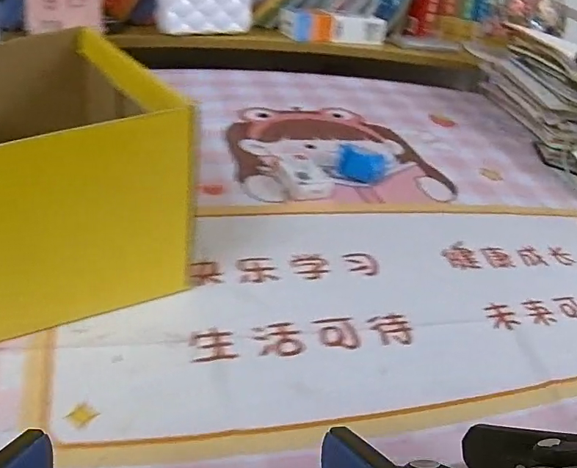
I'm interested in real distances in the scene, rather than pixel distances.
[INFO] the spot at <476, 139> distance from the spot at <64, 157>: 20.6 inches
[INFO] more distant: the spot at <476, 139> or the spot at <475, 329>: The spot at <476, 139>
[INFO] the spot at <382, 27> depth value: 30.5 inches
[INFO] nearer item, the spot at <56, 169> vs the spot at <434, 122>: The spot at <56, 169>
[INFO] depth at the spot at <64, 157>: 9.3 inches
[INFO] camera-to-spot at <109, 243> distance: 10.9 inches
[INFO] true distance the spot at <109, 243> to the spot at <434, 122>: 19.2 inches
